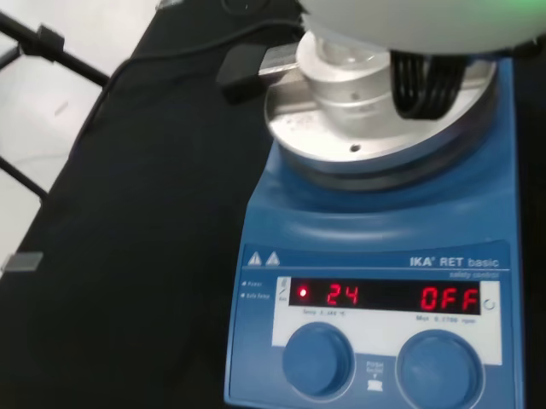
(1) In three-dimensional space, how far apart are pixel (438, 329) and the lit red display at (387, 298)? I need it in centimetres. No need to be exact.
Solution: 3 cm
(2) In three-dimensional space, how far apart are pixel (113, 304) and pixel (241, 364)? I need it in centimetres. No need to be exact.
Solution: 16 cm
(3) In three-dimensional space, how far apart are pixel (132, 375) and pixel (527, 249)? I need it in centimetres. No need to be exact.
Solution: 27 cm
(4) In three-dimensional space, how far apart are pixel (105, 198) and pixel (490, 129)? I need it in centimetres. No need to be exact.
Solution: 36 cm
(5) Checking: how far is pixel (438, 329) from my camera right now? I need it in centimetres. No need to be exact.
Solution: 26 cm
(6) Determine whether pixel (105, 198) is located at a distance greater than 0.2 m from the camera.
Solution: yes
